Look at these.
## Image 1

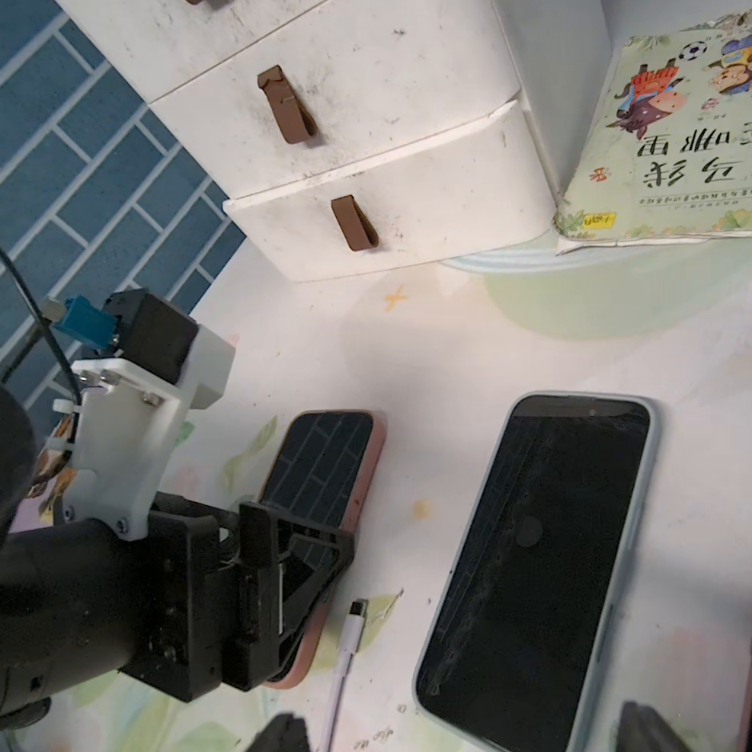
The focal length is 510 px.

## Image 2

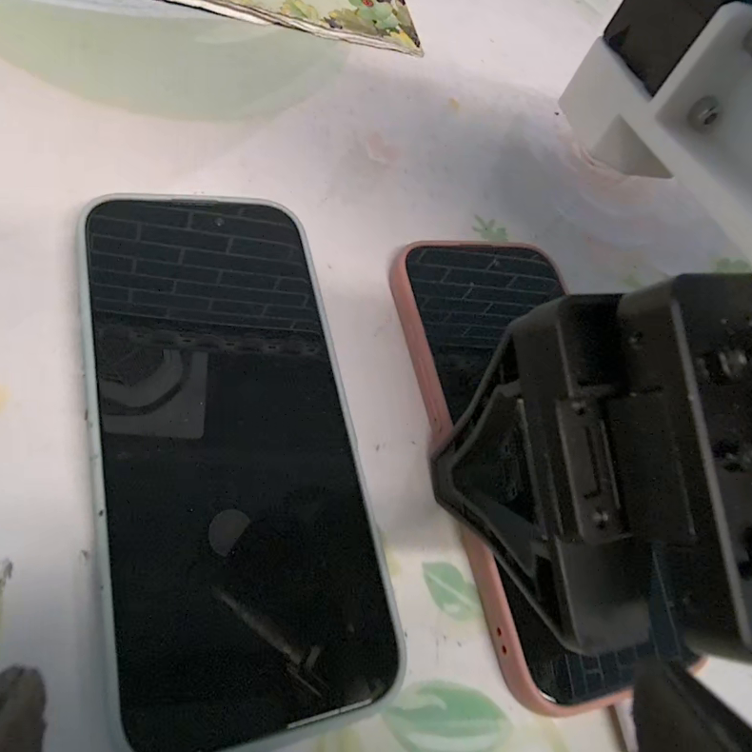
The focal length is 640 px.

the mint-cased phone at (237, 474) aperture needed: 2.8 in
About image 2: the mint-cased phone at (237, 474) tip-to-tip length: 5.7 in
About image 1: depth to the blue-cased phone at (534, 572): 8.7 in
